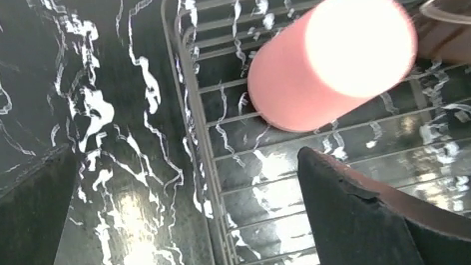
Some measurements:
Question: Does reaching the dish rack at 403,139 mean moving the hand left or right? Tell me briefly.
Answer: To line up with the dish rack at 403,139, the gripper must shift right.

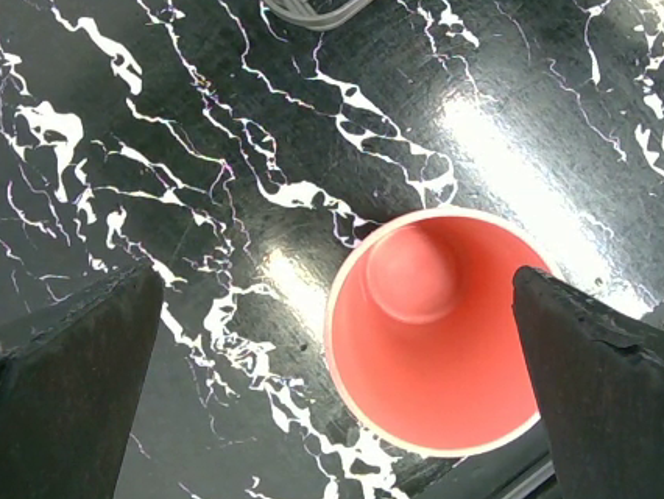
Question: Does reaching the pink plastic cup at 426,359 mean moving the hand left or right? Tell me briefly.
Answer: To line up with the pink plastic cup at 426,359, the gripper must shift right.

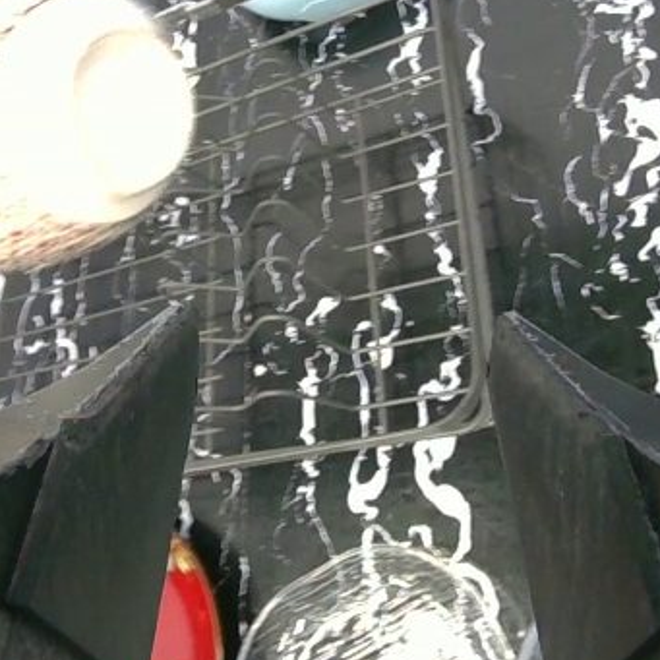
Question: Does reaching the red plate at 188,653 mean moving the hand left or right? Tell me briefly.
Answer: To line up with the red plate at 188,653, the gripper must shift left.

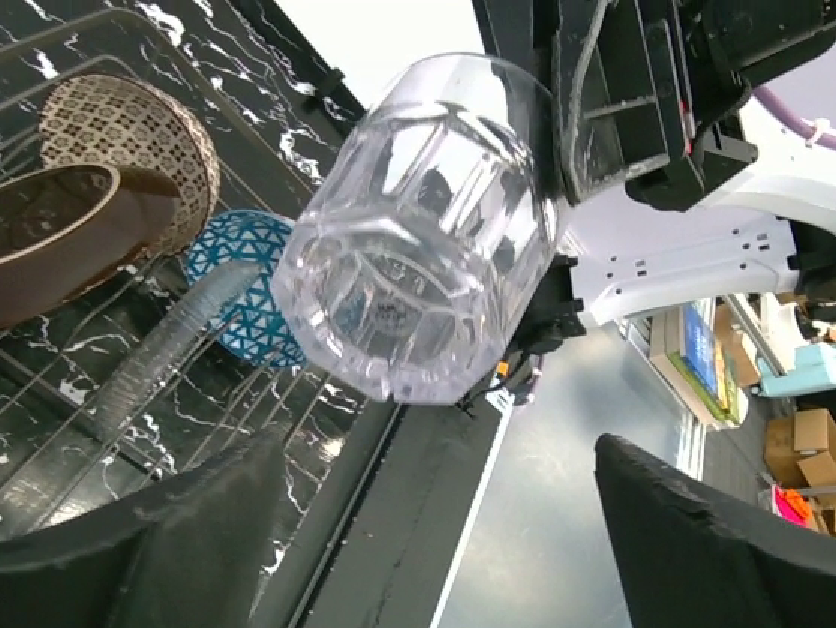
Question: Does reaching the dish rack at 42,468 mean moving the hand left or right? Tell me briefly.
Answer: To line up with the dish rack at 42,468, the gripper must shift left.

